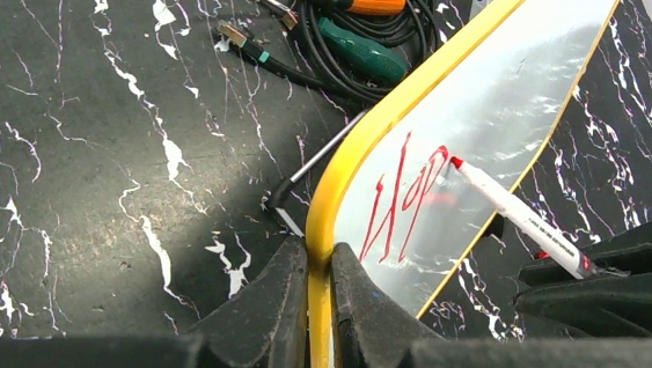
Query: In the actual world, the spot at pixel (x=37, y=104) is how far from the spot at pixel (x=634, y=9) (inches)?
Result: Close to 29.7 inches.
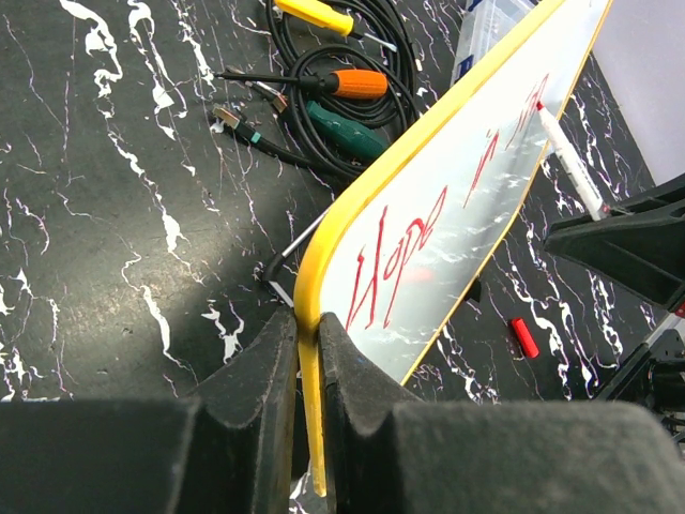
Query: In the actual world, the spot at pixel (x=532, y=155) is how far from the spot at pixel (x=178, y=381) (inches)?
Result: Close to 11.4 inches.
